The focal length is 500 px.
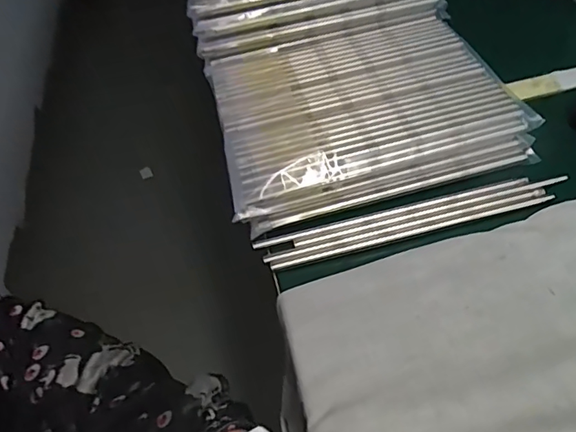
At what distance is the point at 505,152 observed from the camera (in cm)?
39.5

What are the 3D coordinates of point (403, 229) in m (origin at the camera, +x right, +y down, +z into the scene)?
(0.091, 0.010, 0.380)

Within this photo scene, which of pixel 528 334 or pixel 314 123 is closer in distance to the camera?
pixel 528 334

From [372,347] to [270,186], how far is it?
138 mm

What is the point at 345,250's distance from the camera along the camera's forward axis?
38.1cm

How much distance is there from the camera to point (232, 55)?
0.487m

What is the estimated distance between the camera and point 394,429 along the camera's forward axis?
28.8cm

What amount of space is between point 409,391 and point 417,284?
0.260 feet

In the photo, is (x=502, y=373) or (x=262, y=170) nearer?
(x=502, y=373)

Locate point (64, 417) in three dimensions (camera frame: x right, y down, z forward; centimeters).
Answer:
(-11.9, 10.9, 29.5)

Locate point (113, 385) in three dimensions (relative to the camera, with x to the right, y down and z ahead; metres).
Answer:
(-0.096, 0.096, 0.303)

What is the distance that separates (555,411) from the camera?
0.274 metres

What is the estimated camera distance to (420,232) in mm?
377

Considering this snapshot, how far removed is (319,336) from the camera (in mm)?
340

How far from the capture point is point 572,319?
0.311 meters

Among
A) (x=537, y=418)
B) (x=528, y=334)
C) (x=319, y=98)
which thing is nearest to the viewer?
(x=537, y=418)

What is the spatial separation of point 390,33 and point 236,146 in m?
0.201

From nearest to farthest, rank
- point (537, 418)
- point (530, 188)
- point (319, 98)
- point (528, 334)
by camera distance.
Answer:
point (537, 418) → point (528, 334) → point (530, 188) → point (319, 98)

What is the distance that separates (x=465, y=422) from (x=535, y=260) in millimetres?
131

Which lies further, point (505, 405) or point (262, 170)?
point (262, 170)

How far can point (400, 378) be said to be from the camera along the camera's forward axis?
0.309 meters

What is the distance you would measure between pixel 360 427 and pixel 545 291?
0.158m

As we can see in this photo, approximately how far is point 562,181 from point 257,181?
0.808ft
